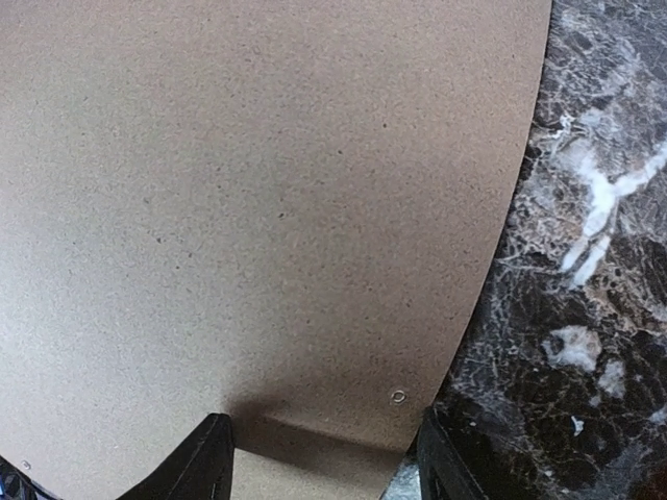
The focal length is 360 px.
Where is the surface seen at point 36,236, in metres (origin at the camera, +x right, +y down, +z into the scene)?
(-0.131, -0.006, 0.126)

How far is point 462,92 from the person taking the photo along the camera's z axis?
94mm

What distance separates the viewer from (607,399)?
0.226 ft

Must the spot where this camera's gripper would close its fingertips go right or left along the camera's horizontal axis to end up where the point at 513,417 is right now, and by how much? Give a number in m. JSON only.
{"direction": "right", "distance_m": 0.052}

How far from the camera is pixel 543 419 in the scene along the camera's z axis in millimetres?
78

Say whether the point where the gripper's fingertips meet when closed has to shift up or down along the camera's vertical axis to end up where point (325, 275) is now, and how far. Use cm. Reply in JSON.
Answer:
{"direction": "up", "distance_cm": 4.5}

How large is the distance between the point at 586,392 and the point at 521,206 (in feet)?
0.179

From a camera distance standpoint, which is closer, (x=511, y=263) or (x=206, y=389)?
(x=511, y=263)

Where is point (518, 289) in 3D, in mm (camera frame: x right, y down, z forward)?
(53, 10, 87)

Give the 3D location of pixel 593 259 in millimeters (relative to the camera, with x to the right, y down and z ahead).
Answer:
(71, 2, 76)

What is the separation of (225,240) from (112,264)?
0.049m

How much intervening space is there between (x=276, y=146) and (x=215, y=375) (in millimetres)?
78

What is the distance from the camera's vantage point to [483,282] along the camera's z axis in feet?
0.304

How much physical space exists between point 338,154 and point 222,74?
53mm

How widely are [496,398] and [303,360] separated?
5.8cm

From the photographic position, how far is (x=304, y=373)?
0.106 m

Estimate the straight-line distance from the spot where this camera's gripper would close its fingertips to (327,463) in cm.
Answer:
2.2

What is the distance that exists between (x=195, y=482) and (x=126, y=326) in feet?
0.236

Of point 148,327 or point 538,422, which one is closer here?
point 538,422

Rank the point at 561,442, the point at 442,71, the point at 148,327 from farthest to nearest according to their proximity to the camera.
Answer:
1. the point at 148,327
2. the point at 442,71
3. the point at 561,442

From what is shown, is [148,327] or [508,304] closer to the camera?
[508,304]

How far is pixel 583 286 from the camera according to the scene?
0.077m

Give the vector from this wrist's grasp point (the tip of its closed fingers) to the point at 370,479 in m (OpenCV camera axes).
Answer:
(0.015, 0.024, 0.007)

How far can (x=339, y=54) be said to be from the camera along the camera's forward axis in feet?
0.339

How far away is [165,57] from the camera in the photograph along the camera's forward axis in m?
0.116

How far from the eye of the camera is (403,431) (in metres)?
0.099

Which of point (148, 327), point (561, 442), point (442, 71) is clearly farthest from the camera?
point (148, 327)
